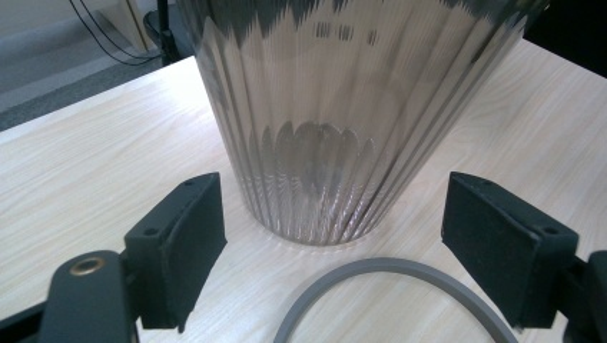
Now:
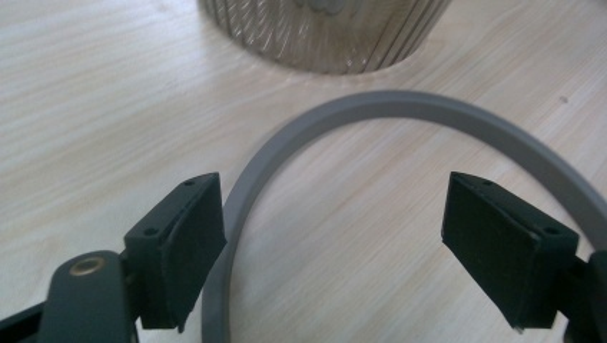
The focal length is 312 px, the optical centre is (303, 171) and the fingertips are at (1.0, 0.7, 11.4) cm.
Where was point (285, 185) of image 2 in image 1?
[303, 331]
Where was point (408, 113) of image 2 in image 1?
[380, 268]
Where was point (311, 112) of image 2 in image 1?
[318, 274]
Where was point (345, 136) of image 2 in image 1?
[339, 290]
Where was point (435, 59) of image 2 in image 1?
[400, 218]
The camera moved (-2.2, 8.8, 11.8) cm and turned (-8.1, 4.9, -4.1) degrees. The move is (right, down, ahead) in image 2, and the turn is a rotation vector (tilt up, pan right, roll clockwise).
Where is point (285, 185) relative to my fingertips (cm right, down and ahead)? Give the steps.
In image 1: (303, 331)
Lens distortion: small
Corrected for the turn = (303, 331) rotated by (8.1, -4.9, 4.1) degrees = (268, 278)
Parallax in y = 278 - 185 = 93 px
Pixels from centre = 278 - 171 = 107 px
Depth = (focal length * move down - pixels from centre * move ahead) / parallax = (312 * 8.8 - 107 * 11.8) / 93 = (2745.6 - 1262.6) / 93 = 1483 / 93 = 15.9 cm
Right of the camera = (x - centre x) * depth / focal length = (285 - 303) * 15.9 / 312 = -0.9 cm
Down from the camera = (y - centre y) * depth / focal length = (185 - 171) * 15.9 / 312 = 0.7 cm
Offset = (right, down, depth) - fingertips = (-0.9, 0.7, 15.9) - (1.0, 0.7, 11.4) = (-1.9, 0.0, 4.5) cm
Between the fingers? no
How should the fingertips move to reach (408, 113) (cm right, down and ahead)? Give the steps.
In image 1: (380, 268)
Lens distortion: small
Corrected for the turn = (380, 268) rotated by (8.1, -4.9, 4.1) degrees = (345, 224)
Parallax in y = 224 - 113 = 111 px
Pixels from centre = 224 - 171 = 53 px
Depth = (focal length * move down - pixels from centre * move ahead) / parallax = (312 * 8.8 - 53 * 11.8) / 111 = (2745.6 - 625.4) / 111 = 2120.2 / 111 = 19.1 cm
Right of the camera = (x - centre x) * depth / focal length = (408 - 303) * 19.1 / 312 = 6.4 cm
Down from the camera = (y - centre y) * depth / focal length = (113 - 171) * 19.1 / 312 = -3.6 cm
Offset = (right, down, depth) - fingertips = (6.4, -3.6, 19.1) - (1.0, 0.7, 11.4) = (5.4, -4.3, 7.7) cm
Between the fingers? no
